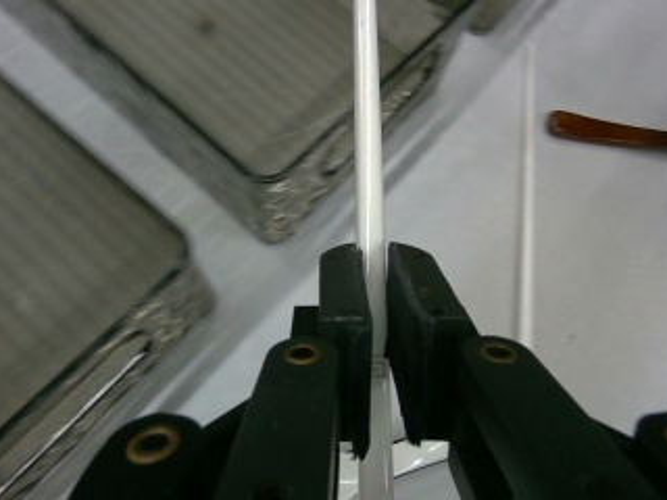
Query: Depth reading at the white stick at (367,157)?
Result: 9.4 centimetres
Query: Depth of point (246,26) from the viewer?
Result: 27.7 centimetres
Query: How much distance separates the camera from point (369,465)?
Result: 9.4 centimetres
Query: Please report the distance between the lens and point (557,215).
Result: 25.9 centimetres
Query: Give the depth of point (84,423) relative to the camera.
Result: 18.8 centimetres
